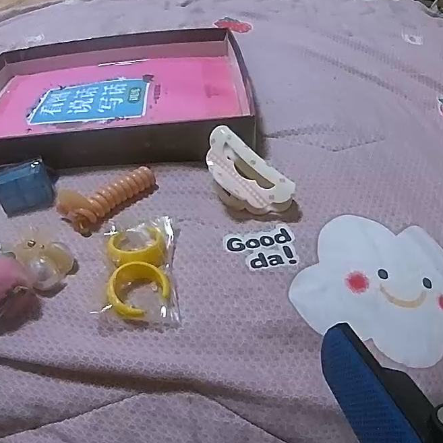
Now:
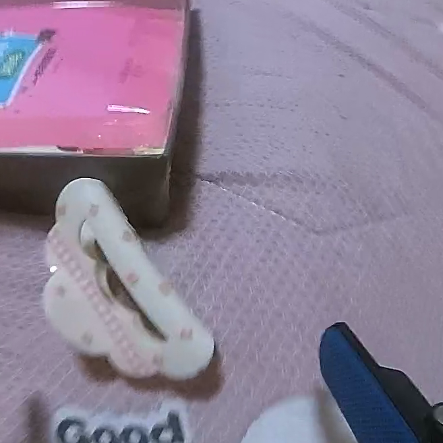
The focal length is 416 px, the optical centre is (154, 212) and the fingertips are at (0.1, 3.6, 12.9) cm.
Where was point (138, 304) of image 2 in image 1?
[257, 173]
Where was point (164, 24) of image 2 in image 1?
[221, 64]
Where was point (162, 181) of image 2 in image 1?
[253, 133]
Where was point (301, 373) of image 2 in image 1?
[339, 206]
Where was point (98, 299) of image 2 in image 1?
[237, 176]
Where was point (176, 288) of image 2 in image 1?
[273, 167]
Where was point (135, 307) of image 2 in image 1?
[256, 176]
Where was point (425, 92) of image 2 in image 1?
[393, 80]
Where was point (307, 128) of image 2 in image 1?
[319, 106]
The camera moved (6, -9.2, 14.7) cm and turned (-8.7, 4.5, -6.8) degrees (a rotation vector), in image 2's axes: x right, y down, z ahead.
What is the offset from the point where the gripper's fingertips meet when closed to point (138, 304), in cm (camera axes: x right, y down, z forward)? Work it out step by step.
Same point in image 1: (257, 173)
Lens distortion: small
With the camera's turn undone = (257, 173) rotated by (8.7, -4.5, 6.8) degrees = (233, 120)
Disparity in y = 120 - 304 = -184 px
Pixels from centre = 120 - 212 = -92 px
Depth = (focal length * move down - pixels from centre * move ahead) / disparity = (416 * (-9.2) - (-92) * 14.7) / (-184) = (-3827.2 - (-1352.4)) / (-184) = -2474.8 / (-184) = 13.5 cm
Right of the camera = (x - centre x) * depth / focal length = (138 - 154) * 13.5 / 416 = -0.5 cm
Down from the camera = (y - centre y) * depth / focal length = (304 - 212) * 13.5 / 416 = 3.0 cm
From the fingertips = (right, down, depth) - fingertips = (-0.5, 3.0, 13.5) - (0.1, 3.6, 12.9) = (-0.6, -0.6, 0.6) cm
Between the fingers? maybe
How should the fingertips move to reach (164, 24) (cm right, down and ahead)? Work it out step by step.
Same point in image 1: (221, 64)
Lens distortion: too large to triangulate
Depth by eye ≈ 29.3 cm
Right of the camera ≈ 0.8 cm
Down from the camera ≈ -14.3 cm
From the fingertips = (right, down, depth) - fingertips = (0.8, -14.3, 29.3) - (0.1, 3.6, 12.9) = (0.7, -17.9, 16.4) cm
Between the fingers? no
